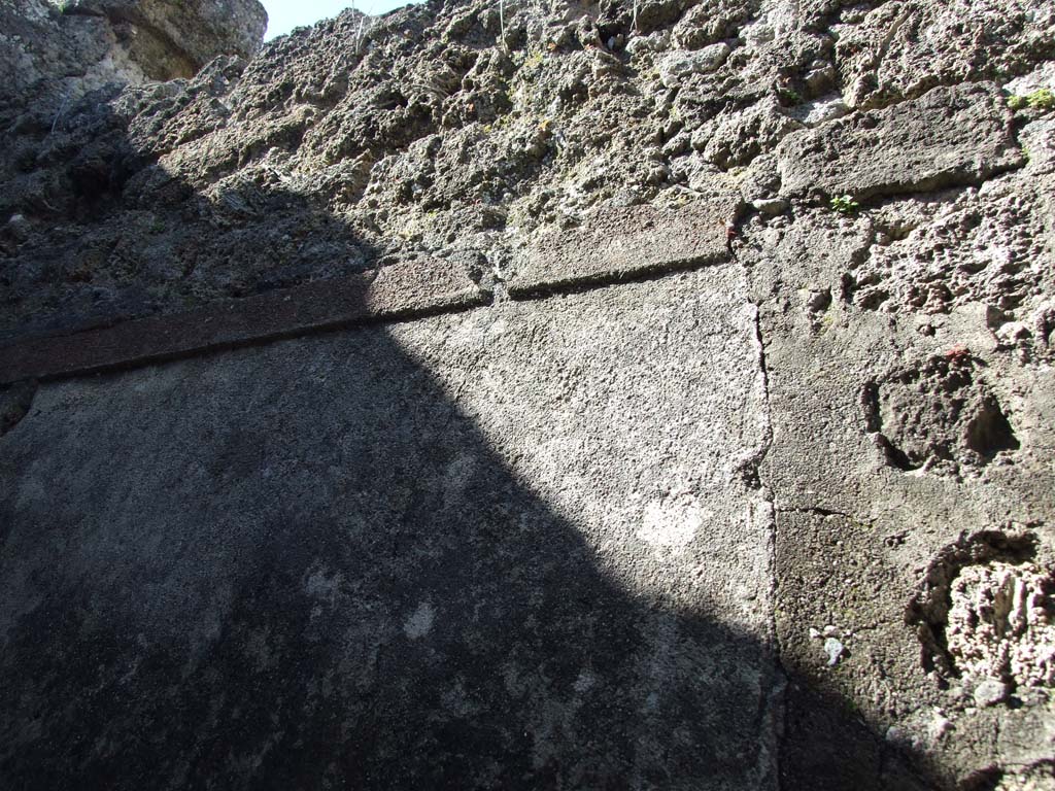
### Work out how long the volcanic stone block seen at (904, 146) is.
1.1 feet

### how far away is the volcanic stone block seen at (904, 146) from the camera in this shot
4.5 feet

